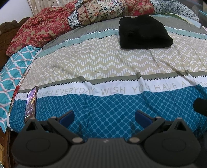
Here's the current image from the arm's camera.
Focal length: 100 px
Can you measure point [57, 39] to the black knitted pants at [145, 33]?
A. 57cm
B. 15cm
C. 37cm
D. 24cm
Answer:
A. 57cm
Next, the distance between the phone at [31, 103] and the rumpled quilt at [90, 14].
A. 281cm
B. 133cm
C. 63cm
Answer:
C. 63cm
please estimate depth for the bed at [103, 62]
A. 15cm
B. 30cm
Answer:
B. 30cm
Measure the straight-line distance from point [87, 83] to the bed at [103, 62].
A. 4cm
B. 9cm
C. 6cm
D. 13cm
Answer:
B. 9cm
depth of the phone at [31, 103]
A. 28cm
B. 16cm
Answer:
A. 28cm
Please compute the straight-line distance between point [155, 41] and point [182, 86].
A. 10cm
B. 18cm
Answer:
B. 18cm
